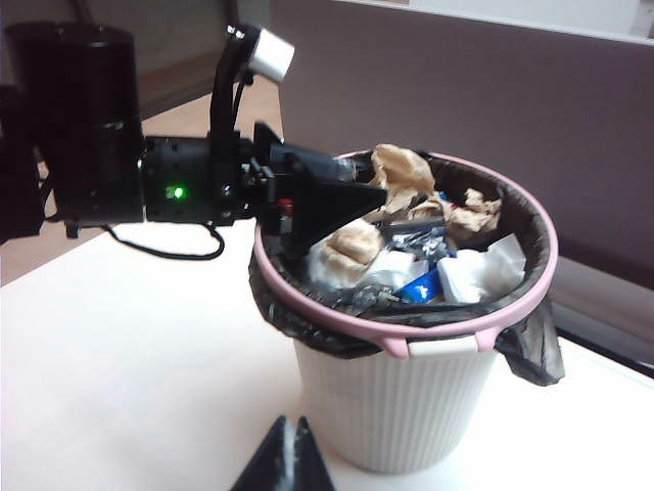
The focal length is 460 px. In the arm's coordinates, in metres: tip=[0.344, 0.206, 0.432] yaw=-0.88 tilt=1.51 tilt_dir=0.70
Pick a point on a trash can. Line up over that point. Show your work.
Trash can: pixel (391, 406)
Going straight down, the gripper lands: below the image
Error right in the image ≈ 0.040 m
Error up in the image ≈ 0.182 m
Image right, in the arm's axes = (cos(yaw), sin(yaw)) = (cos(-0.88), sin(-0.88)) = (0.637, -0.771)
Image up, in the arm's axes = (-sin(yaw), cos(yaw)) = (0.771, 0.637)
Move = error right × image right + error up × image up = 0.040 × (0.637, -0.771) + 0.182 × (0.771, 0.637) = (0.166, 0.085) m
Target = tip + move = (0.344, 0.206) + (0.166, 0.085) = (0.510, 0.291) m
Distance to move = √(0.166² + 0.085²) = 0.186 m
Lined up before moving (within 0.02 m)? 0.186 ≥ 0.02, so no
